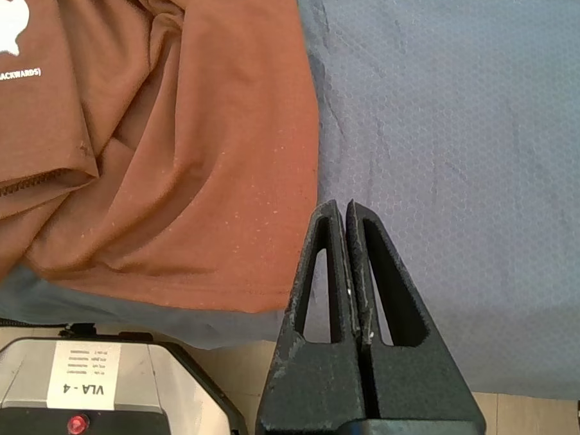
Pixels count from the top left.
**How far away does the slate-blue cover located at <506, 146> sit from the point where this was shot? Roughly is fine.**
approximately 35 cm

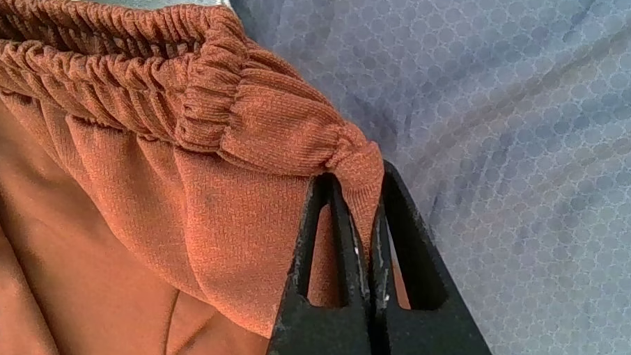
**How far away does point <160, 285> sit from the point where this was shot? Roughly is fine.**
approximately 25 cm

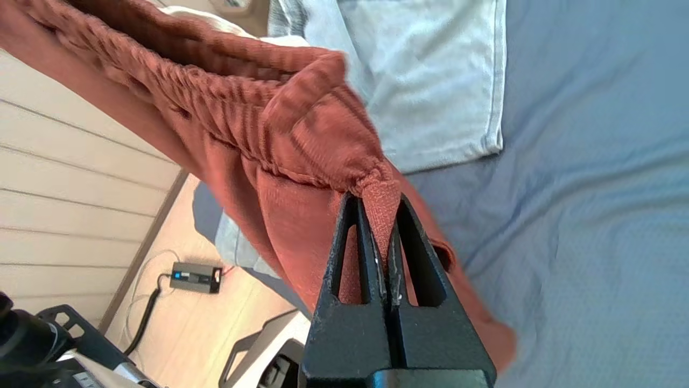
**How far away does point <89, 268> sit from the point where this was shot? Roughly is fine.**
approximately 135 cm

